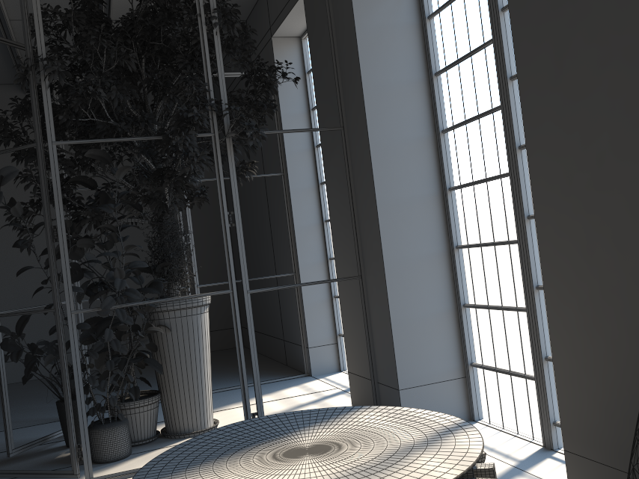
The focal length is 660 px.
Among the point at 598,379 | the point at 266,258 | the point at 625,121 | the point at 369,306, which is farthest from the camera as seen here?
the point at 266,258

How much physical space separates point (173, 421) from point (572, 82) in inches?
157

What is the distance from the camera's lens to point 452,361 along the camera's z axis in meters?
4.77

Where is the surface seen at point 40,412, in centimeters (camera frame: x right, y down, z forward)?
(-297, 184, 705)

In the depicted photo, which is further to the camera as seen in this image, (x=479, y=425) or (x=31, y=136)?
(x=31, y=136)

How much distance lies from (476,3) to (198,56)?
2181mm

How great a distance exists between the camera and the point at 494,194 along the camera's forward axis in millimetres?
4278

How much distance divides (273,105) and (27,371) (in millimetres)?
2791

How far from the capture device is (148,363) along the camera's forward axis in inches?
203

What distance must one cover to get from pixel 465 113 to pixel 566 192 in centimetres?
182

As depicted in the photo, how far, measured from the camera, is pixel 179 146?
177 inches

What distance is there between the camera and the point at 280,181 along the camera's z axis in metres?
7.58

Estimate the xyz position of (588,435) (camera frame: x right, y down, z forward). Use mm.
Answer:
(1147, 836, 2830)

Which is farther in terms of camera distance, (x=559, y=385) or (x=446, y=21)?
(x=446, y=21)

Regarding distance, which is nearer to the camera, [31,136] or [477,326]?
[477,326]

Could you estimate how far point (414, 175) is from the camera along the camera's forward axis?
476 cm

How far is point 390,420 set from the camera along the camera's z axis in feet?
11.9

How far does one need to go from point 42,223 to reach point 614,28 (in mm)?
3648

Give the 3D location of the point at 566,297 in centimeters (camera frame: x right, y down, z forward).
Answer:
(107, 25, 287)

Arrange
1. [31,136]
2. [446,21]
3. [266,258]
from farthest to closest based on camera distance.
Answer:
1. [31,136]
2. [266,258]
3. [446,21]

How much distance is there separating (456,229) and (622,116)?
2329 millimetres

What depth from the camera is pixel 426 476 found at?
107 inches

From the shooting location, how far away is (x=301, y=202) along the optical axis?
7.33 m
